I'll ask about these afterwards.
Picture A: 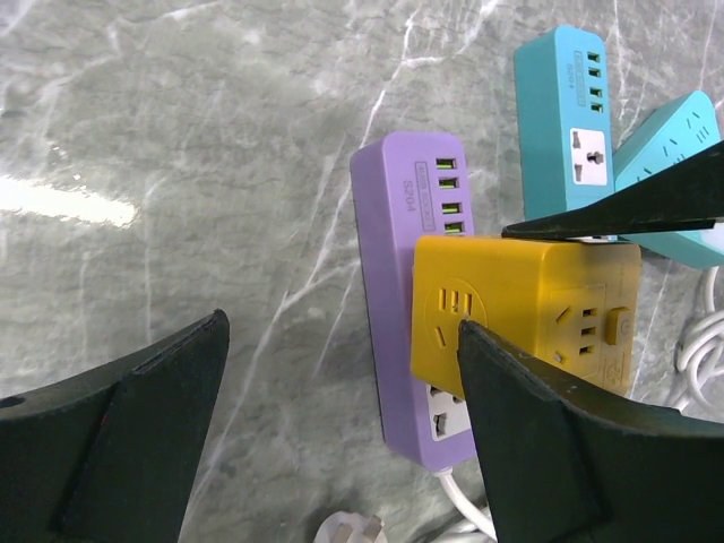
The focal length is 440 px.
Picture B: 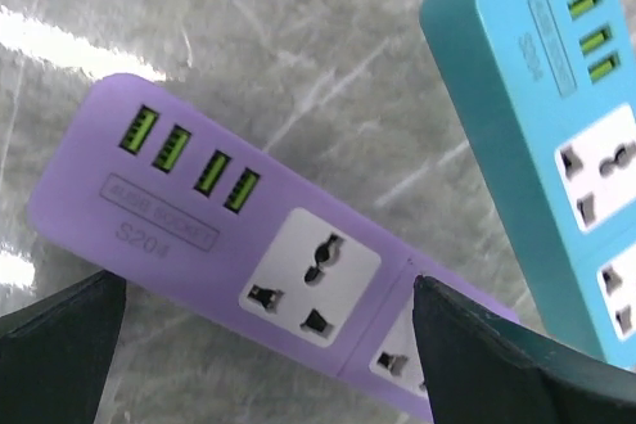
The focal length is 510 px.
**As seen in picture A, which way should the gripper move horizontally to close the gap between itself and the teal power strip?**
right

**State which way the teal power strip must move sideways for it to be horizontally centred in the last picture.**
left

